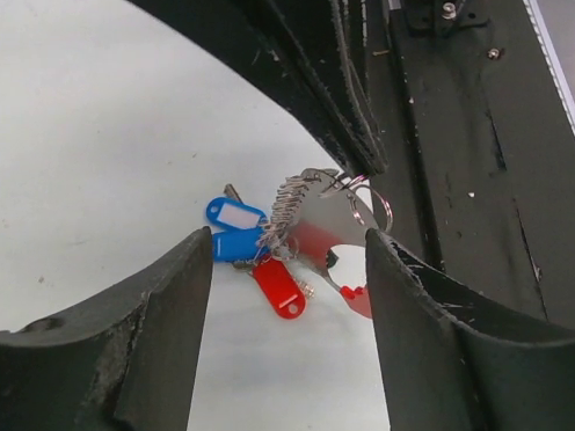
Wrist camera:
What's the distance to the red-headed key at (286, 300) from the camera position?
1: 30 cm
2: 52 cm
1: 30 cm
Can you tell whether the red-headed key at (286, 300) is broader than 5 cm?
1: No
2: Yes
1: No
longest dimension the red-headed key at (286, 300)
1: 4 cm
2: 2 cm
1: 4 cm
